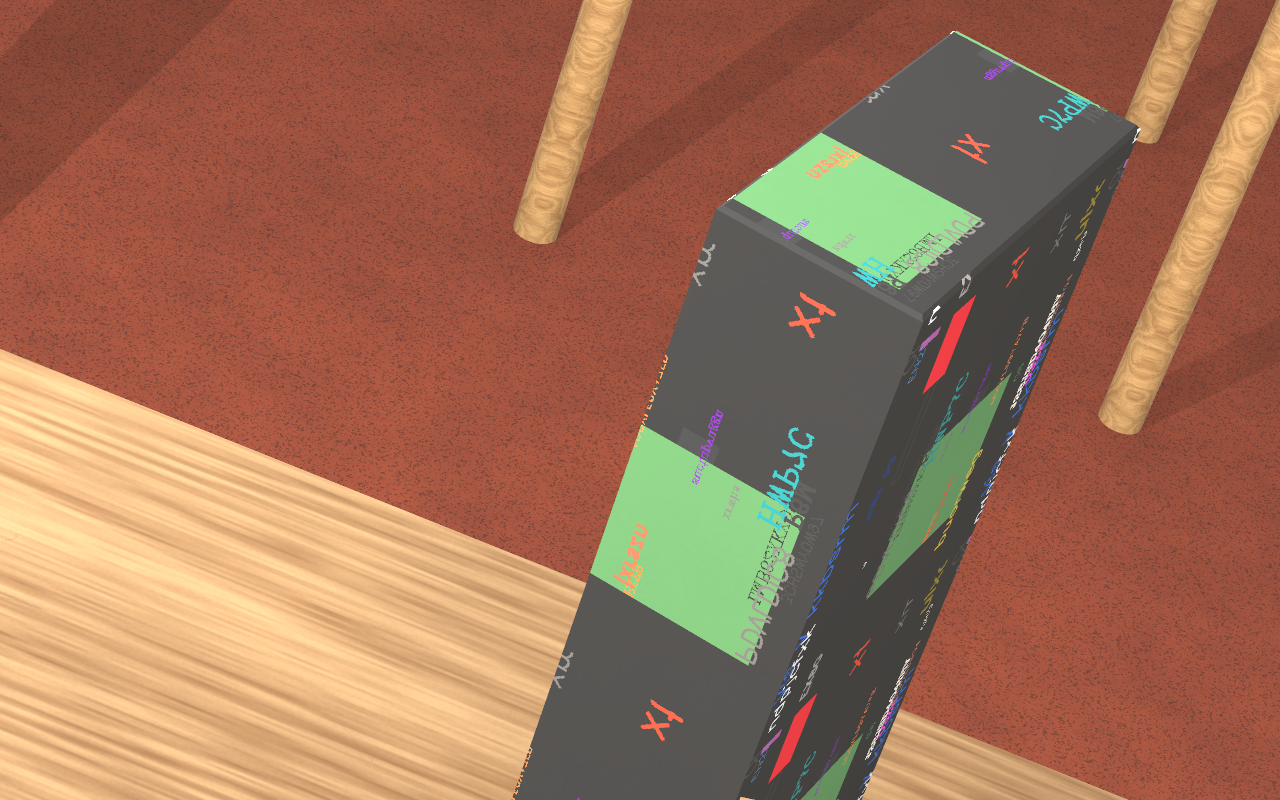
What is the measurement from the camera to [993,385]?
0.654m

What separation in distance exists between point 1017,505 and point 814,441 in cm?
160.0

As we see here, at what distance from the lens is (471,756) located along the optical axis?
0.739 metres

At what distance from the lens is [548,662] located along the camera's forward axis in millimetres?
770

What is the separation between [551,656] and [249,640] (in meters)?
0.065

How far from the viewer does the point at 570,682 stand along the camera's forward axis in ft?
2.120

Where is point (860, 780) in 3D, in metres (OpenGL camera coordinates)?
(0.044, -0.075, -0.733)

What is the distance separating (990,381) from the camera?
650mm

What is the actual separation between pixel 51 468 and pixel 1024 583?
1395 mm

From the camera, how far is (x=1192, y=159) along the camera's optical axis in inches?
102.49

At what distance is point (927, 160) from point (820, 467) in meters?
0.058

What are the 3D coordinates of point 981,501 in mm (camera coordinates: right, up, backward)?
(64, -19, -698)

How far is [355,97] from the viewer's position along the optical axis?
2355 millimetres

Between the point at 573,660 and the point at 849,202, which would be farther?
the point at 573,660

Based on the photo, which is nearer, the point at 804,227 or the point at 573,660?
the point at 804,227

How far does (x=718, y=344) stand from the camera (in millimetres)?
603

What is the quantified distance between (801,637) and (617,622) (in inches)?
1.38

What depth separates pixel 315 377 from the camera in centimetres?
209.5

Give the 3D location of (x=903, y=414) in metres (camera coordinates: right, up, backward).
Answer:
(0.043, -0.002, -0.603)
